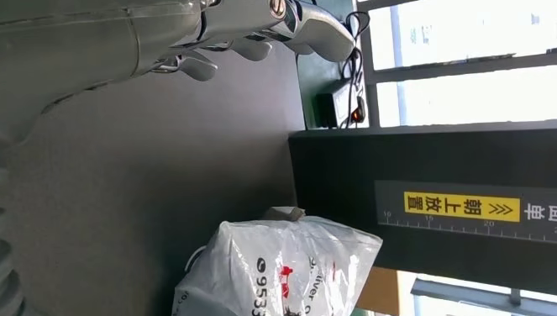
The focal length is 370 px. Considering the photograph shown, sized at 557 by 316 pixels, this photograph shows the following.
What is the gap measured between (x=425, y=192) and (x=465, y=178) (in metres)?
0.033

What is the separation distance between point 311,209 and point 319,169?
0.147 feet

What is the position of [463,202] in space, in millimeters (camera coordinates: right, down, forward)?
(151, 37, 308)

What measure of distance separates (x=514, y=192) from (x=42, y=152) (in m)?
0.313

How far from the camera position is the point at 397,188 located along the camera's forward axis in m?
0.330

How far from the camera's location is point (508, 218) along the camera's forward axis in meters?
0.295

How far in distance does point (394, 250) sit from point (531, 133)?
0.148m

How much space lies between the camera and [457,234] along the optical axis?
31.7cm

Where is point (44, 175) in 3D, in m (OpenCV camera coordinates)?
(-0.099, 0.007, 0.147)

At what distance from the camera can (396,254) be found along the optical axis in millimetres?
346

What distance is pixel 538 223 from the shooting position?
28.6cm

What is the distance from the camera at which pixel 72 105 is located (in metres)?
0.160

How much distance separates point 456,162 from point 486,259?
0.280 feet

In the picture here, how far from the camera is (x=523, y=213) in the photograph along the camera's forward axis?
289 mm

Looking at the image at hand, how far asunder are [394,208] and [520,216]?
0.306ft

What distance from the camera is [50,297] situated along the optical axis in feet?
0.486

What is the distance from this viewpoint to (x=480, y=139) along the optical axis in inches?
11.36

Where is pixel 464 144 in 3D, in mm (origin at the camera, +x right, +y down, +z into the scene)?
(146, -11, 295)
